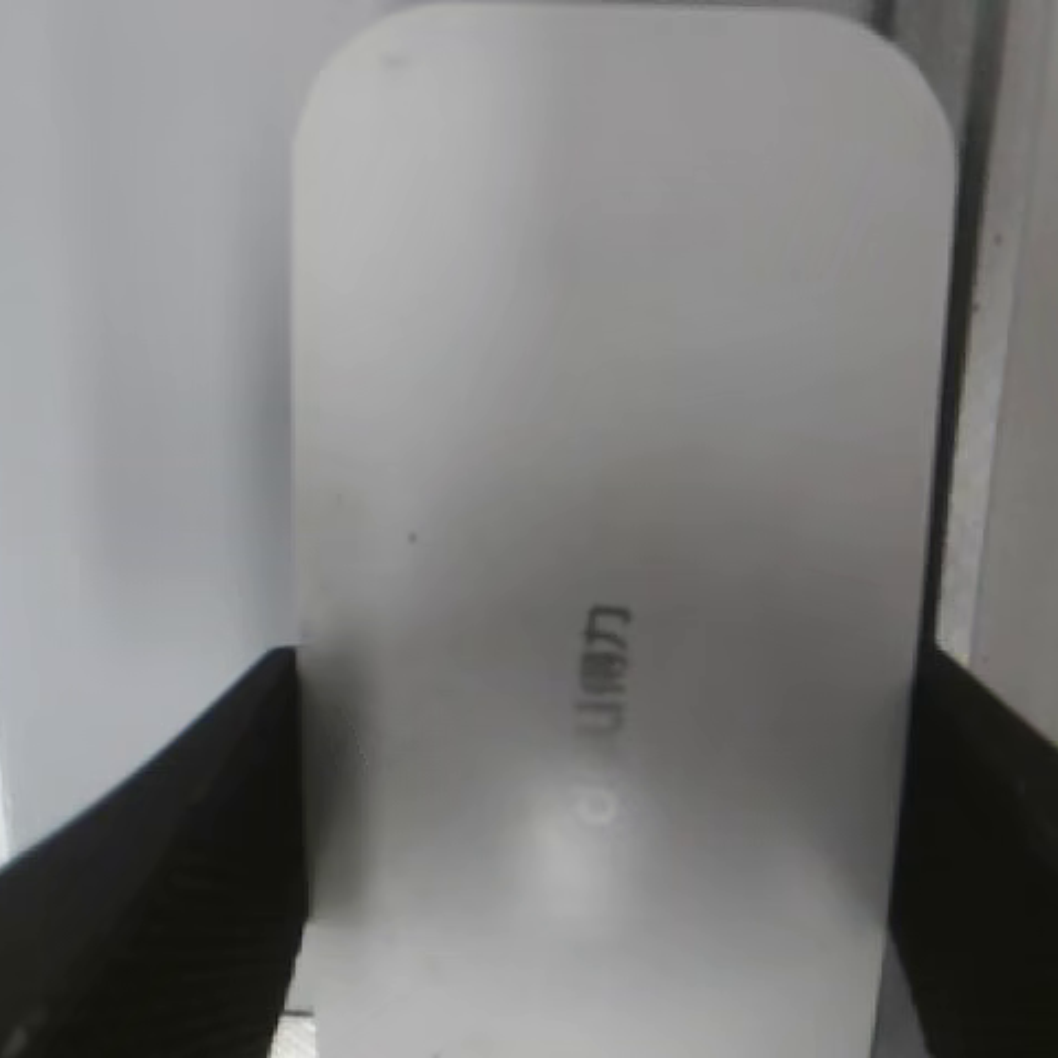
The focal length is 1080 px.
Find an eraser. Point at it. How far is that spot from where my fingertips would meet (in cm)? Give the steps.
Where the fingertips would meet: at (596, 715), depth ≈ 12.1 cm
Eraser: at (602, 441), depth ≈ 10.2 cm
Ahead = object depth − fingertip depth = 10.2 − 12.1 = -1.9 cm
Right of the fingertips ≈ 0.1 cm
Down from the fingertips ≈ -3.0 cm
Straight-line distance = √(ahead² + right² + down²) = √((-1.9)² + 0.1² + (-3.0)²) = 3.6 cm
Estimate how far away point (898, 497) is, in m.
0.105
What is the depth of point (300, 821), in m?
0.105
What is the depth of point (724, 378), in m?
0.102
